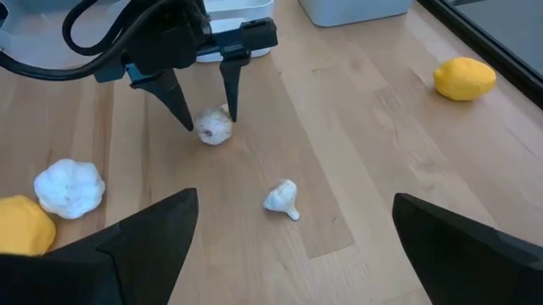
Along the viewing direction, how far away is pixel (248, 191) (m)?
Roughly 0.294 m.
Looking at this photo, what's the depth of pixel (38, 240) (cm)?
Roughly 24.4 cm.
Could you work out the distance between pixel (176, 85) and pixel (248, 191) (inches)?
Roughly 5.7 in.
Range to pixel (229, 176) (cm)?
Roughly 30.5 cm.
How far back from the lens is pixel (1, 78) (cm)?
Roughly 41.3 cm.
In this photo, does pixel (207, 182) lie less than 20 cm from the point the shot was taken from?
No.
